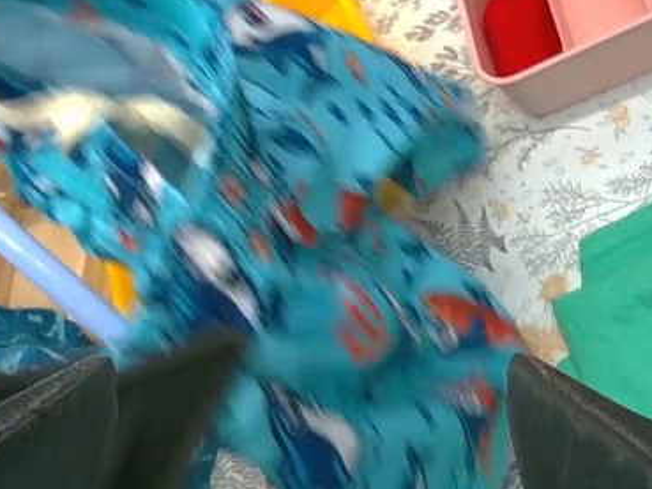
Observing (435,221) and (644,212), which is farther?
(435,221)

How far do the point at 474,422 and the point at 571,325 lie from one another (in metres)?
0.183

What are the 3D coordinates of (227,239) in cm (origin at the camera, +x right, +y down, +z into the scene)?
(-3.4, -0.2, 24.2)

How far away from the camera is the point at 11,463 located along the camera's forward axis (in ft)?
0.317

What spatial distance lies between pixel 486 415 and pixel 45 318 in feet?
2.164

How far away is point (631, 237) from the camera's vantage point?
51.7 centimetres

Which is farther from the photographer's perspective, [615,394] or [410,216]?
[410,216]

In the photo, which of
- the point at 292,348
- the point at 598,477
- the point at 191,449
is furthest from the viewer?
the point at 292,348

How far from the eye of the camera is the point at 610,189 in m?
0.539

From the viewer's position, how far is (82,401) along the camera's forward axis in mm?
125

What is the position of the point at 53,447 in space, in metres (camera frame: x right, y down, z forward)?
(-0.045, 0.034, 0.112)

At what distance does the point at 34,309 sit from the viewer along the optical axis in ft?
2.886

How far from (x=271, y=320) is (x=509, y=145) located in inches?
16.07

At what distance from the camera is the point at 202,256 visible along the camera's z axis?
0.232 m

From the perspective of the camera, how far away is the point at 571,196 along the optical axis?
0.554 m

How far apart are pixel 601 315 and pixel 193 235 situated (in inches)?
14.22

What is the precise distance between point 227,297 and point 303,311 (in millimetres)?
38

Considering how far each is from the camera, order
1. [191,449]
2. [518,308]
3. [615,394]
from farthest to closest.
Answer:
[518,308]
[615,394]
[191,449]

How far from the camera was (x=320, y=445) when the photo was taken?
261mm

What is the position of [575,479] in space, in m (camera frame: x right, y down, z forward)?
(0.040, 0.037, 0.109)

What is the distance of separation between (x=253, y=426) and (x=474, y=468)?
0.580 ft

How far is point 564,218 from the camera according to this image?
553 mm

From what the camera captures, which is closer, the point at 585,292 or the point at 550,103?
the point at 585,292
